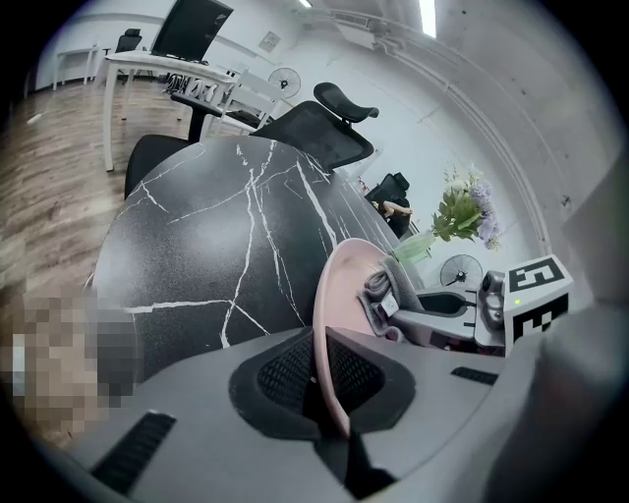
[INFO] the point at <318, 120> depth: 59.0 cm
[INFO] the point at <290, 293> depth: 12.0 cm
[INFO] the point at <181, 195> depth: 9.4 cm
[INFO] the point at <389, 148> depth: 216.7 cm
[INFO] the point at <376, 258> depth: 20.4 cm
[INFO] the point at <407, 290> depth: 15.0 cm
